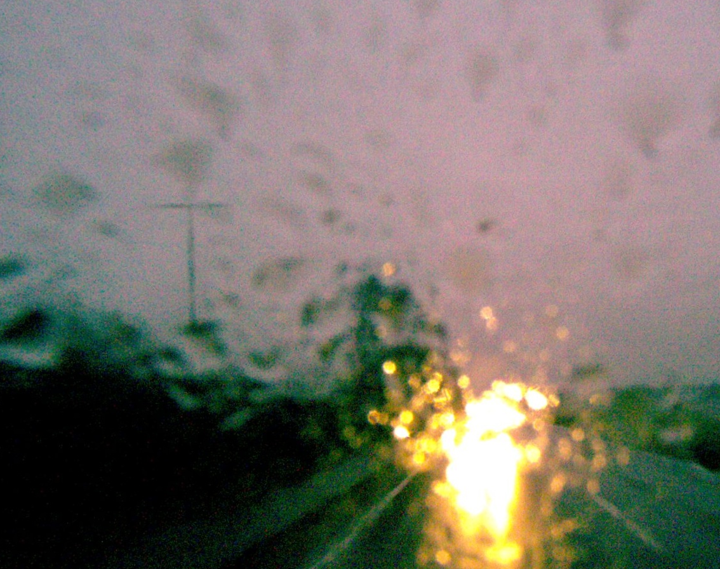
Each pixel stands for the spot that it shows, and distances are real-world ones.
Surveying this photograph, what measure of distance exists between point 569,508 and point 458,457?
9.46 metres

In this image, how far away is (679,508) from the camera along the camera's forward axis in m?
7.80

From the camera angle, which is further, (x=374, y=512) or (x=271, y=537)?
(x=374, y=512)

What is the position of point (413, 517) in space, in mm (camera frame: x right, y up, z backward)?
(765, -3441, -8257)

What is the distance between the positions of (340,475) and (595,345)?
48.3 ft

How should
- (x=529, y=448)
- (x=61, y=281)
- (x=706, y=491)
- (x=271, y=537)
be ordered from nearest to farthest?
(x=271, y=537), (x=706, y=491), (x=529, y=448), (x=61, y=281)

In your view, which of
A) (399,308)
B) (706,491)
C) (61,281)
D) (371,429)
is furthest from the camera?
(399,308)

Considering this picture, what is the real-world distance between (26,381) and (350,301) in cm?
5091

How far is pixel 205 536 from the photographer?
9.01 m

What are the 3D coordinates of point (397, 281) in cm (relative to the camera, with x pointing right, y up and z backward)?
(393, 32, -5765)

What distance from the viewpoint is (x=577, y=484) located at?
10.4 metres

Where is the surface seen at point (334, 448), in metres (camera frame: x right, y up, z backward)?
(-1.00, -6.49, -23.18)

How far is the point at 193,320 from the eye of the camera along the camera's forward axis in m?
42.7

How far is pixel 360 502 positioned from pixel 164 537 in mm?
3298

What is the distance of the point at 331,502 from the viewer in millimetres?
11065

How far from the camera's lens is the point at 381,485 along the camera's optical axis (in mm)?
12593

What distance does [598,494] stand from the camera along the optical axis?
926 centimetres

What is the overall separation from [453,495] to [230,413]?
7427 millimetres

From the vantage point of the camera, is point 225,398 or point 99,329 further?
point 225,398

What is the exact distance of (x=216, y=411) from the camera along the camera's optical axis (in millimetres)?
15138

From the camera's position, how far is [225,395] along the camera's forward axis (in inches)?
612

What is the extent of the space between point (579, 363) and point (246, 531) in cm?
804

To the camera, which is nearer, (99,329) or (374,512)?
(374,512)
